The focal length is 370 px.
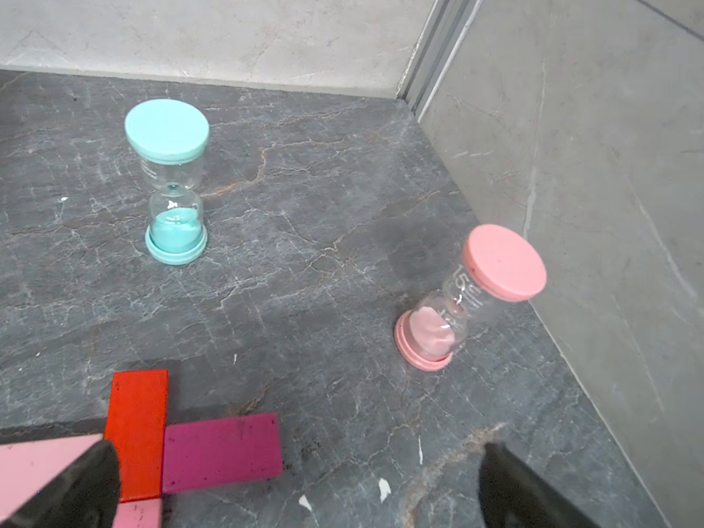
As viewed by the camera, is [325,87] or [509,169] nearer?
[509,169]

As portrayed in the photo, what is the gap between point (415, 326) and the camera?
26.2 centimetres

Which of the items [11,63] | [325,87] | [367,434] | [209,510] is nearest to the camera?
[209,510]

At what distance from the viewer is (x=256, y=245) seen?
28.2 centimetres

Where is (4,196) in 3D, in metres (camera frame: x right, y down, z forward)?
(-0.252, -0.045, 0.232)

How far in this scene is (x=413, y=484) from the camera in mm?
227

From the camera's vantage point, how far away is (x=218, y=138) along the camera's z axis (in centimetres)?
33.4

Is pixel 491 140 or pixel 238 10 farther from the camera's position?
pixel 491 140

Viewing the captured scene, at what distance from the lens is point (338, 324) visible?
10.58 inches

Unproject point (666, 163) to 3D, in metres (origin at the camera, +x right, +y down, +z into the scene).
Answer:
(0.234, -0.072, 0.308)

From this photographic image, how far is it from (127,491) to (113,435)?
0.085 ft

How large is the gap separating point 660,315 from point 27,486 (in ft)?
1.392

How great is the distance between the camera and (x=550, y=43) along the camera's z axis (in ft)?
1.213

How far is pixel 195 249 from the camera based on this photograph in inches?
9.92

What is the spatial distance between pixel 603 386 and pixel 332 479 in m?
0.271

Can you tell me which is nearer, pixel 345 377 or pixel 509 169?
pixel 345 377

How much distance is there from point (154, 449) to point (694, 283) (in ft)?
1.234

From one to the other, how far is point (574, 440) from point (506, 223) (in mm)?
213

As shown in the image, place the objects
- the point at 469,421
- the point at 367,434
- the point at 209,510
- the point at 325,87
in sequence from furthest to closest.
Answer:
the point at 325,87
the point at 469,421
the point at 367,434
the point at 209,510

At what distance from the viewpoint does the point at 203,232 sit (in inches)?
10.04

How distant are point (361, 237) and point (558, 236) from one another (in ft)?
0.645

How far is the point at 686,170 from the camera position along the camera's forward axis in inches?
11.78

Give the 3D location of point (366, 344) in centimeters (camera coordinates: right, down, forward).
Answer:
(0.8, 5.4, 26.7)
